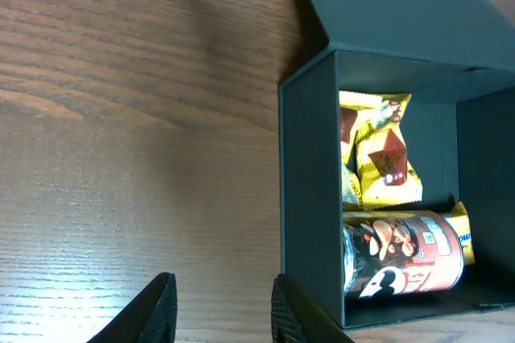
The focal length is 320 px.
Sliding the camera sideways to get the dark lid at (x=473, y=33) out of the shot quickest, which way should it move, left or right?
Left.
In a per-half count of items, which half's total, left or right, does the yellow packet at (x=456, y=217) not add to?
Left.
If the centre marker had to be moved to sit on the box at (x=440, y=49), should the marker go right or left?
Right.
